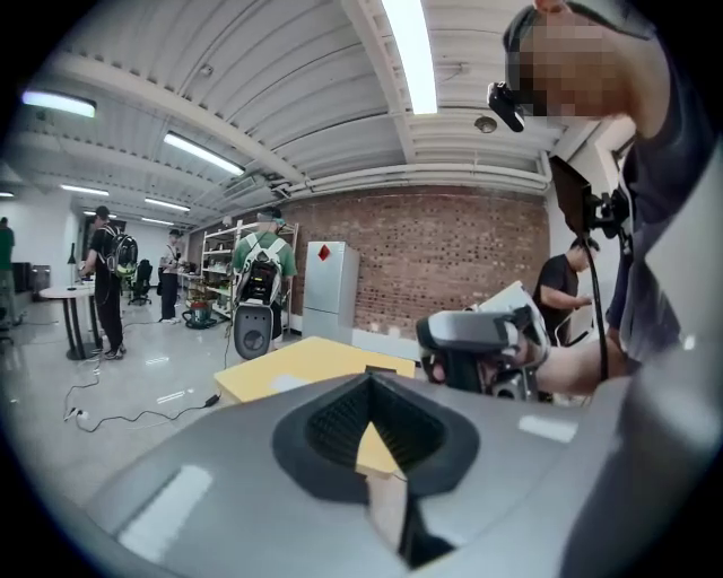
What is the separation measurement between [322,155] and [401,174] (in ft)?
3.90

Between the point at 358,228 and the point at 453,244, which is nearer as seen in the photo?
the point at 453,244

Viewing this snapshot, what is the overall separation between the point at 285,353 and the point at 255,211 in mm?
3827

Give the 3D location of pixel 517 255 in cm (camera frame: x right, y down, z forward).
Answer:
(184.3, -38.8, 163.5)

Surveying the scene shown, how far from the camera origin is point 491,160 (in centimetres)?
160.4

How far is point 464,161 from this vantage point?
5.875 feet

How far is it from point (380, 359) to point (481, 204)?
7.280 feet

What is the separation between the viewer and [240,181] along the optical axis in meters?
2.38

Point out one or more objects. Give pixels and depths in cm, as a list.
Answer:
- table (301,364): 64.9 cm

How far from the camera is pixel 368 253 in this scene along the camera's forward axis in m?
2.35

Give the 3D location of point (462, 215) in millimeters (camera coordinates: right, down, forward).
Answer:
(1223, -920, 1884)

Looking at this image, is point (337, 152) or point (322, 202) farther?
point (322, 202)

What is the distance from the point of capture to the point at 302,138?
166.1cm

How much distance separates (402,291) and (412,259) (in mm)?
446

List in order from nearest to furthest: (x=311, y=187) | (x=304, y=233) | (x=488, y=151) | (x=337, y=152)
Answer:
(x=488, y=151) → (x=337, y=152) → (x=311, y=187) → (x=304, y=233)

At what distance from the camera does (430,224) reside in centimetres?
203.8

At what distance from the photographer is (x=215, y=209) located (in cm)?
364.7

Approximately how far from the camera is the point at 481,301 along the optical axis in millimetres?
1814
